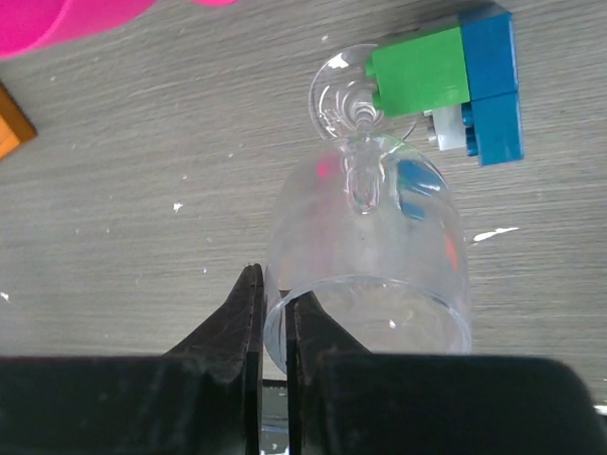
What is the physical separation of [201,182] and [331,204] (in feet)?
0.712

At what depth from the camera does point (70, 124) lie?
0.331 meters

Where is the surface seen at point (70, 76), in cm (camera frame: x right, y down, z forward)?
(-17.1, -11.1, 31.0)

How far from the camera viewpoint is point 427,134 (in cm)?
26.9

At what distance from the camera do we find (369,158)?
0.141 metres

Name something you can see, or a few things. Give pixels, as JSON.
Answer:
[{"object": "clear wine glass", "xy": [370, 237]}]

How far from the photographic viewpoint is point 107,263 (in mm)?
399

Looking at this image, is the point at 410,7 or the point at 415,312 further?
the point at 410,7

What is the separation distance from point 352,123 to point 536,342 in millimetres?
211

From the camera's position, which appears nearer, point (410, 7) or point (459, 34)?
point (459, 34)

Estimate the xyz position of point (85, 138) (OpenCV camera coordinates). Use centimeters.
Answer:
(-17.2, -7.0, 33.4)

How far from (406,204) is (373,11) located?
161 millimetres

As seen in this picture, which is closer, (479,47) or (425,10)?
(479,47)

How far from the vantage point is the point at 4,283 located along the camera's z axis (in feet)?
1.496

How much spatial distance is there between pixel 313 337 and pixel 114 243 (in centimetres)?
34.4

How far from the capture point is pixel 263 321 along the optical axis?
0.323ft

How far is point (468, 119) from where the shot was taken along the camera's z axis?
20.1cm

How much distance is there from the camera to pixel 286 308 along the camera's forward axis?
10.4 cm
